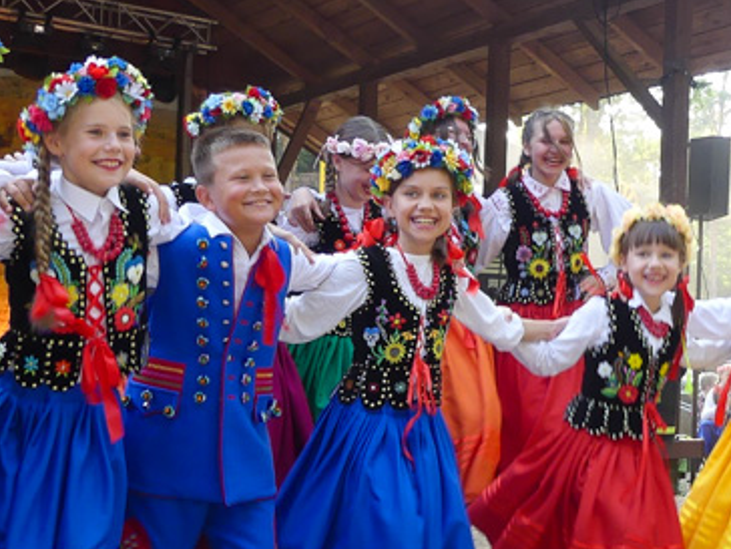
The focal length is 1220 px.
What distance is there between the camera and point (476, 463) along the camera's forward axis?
4.76m

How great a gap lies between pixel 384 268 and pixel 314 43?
8363 millimetres

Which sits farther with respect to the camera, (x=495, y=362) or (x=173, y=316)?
(x=495, y=362)

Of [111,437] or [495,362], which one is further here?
[495,362]

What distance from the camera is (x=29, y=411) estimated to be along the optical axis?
9.85 feet

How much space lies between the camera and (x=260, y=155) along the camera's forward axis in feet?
11.1

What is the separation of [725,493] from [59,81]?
2.46 metres

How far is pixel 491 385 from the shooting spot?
4.87 meters

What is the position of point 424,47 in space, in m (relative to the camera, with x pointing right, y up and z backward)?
(0.50, 1.84, -10.20)

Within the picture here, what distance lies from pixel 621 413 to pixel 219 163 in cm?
152

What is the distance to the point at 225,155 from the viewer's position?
3.39m

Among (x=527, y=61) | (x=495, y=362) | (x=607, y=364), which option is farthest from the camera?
(x=527, y=61)

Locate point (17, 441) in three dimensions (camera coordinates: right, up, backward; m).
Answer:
(-0.84, -0.41, -2.98)

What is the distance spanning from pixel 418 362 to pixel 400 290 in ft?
0.71

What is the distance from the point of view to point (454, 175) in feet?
11.9

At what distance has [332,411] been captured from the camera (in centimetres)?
357

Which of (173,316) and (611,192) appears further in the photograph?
(611,192)

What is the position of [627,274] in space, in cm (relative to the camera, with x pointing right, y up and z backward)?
(85, 0, -394)

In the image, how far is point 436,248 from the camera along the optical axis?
3678 mm

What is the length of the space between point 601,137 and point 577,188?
45.2 metres

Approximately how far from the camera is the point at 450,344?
16.0 feet

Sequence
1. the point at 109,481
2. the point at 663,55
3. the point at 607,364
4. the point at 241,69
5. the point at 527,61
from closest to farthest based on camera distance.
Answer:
the point at 109,481 < the point at 607,364 < the point at 663,55 < the point at 527,61 < the point at 241,69

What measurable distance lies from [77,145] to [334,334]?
1728 millimetres
